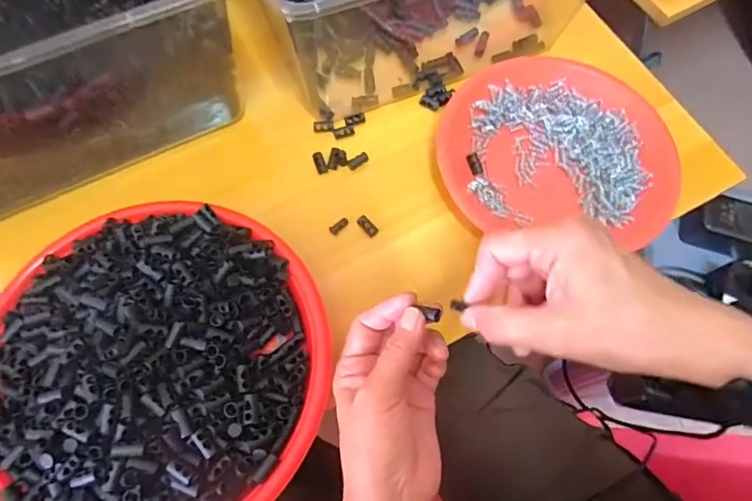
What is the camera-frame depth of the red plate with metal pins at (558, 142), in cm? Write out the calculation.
Edge pixels: (435, 155), (679, 155)
Real size across the line of sight ≈ 20.9 cm
Apparent size = 679 − 435 = 244 px
Focal length ≈ 470 px
Depth = focal length × real size / apparent size = 470 × 20.9 / 244 = 40.3 cm
